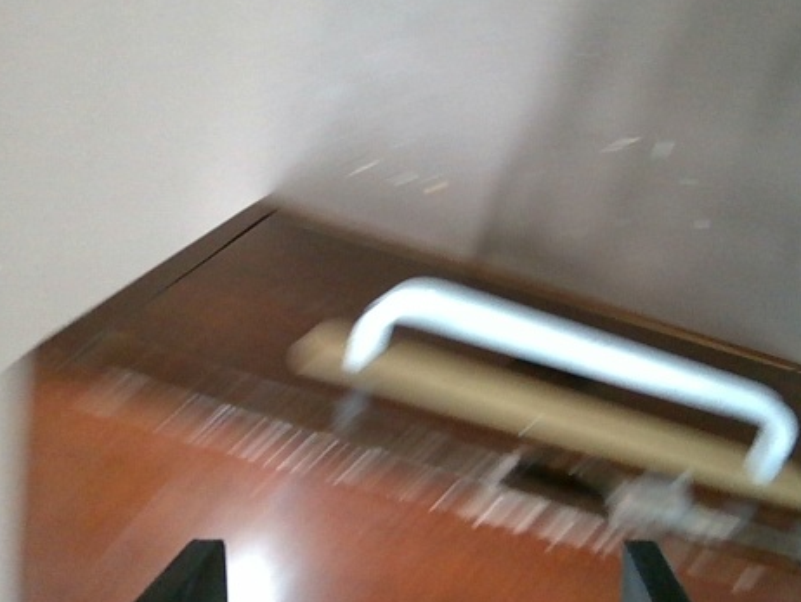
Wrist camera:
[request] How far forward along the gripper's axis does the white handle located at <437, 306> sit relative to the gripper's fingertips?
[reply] 68 millimetres
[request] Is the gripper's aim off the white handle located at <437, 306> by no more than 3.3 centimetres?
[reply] no
